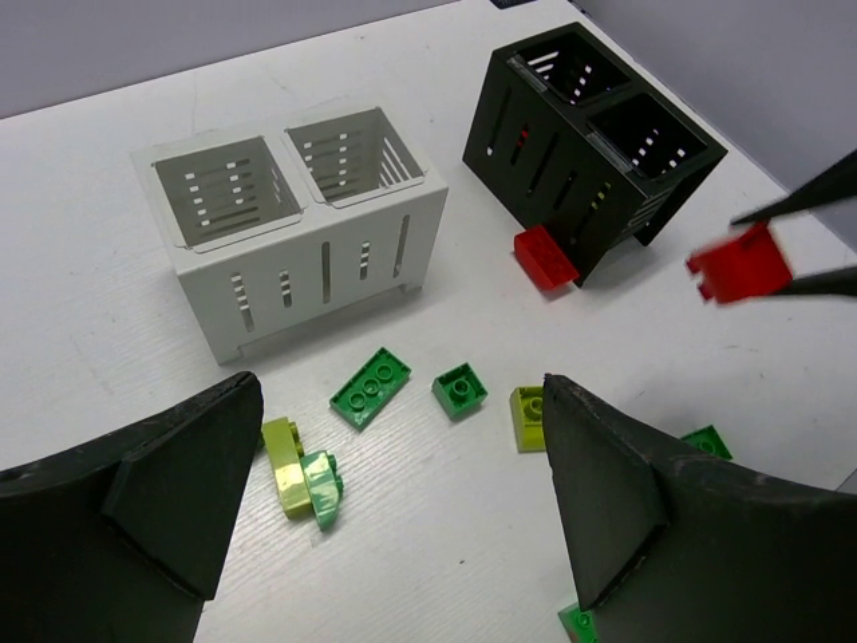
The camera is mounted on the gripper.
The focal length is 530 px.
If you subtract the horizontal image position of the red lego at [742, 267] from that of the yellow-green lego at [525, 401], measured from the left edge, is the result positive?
no
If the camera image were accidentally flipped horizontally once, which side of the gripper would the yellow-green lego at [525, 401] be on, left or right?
left
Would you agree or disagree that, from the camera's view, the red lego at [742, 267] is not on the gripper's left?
agree
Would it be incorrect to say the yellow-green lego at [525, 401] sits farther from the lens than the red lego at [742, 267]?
no
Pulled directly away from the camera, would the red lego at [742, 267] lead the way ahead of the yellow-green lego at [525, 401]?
no
